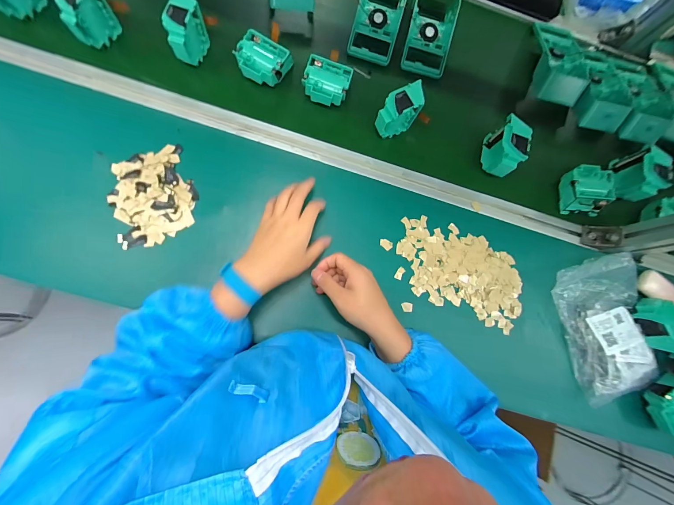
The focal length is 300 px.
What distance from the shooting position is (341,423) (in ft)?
1.005

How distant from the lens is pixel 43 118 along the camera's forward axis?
0.481m

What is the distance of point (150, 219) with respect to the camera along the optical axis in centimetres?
44.1

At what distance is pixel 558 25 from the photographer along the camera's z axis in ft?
2.018

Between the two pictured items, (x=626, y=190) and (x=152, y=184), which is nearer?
(x=152, y=184)

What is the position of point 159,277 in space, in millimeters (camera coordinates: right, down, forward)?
(-362, 52, 618)

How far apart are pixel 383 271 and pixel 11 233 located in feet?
2.010

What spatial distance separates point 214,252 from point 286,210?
0.296m

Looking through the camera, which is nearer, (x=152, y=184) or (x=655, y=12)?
(x=152, y=184)

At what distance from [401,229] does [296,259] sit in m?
0.192

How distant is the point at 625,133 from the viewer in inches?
21.38

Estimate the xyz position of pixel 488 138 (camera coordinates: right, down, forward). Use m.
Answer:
(0.269, -0.203, 0.544)

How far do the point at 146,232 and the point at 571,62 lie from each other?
2.615ft

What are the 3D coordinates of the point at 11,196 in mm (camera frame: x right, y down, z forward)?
(-531, -92, 490)

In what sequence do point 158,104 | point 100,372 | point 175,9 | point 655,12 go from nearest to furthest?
point 100,372, point 175,9, point 158,104, point 655,12

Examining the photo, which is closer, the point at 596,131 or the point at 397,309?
the point at 397,309

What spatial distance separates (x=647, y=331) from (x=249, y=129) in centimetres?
73.9

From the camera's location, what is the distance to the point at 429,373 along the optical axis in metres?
0.383

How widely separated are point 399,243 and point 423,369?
7.78 inches

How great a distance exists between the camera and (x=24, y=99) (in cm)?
46.7

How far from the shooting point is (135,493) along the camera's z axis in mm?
186

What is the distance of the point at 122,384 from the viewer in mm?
319

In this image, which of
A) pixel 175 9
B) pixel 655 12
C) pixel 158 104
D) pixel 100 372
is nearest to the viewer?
pixel 100 372
